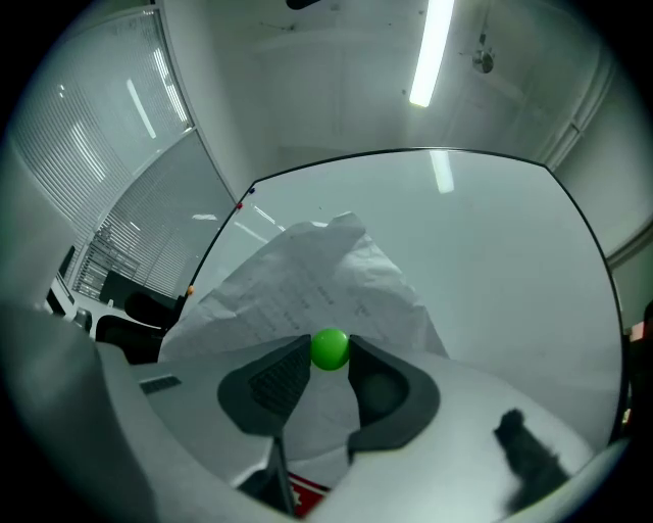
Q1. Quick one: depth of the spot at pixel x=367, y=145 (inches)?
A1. ~77.5 inches

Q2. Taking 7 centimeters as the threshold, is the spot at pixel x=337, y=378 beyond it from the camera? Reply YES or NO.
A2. YES

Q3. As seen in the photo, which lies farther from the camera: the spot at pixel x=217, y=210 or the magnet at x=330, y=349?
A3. The spot at pixel x=217, y=210

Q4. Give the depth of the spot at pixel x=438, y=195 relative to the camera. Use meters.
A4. ~0.266 meters

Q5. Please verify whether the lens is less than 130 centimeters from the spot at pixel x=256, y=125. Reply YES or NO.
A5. NO

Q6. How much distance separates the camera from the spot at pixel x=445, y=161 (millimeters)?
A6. ~313 millimeters

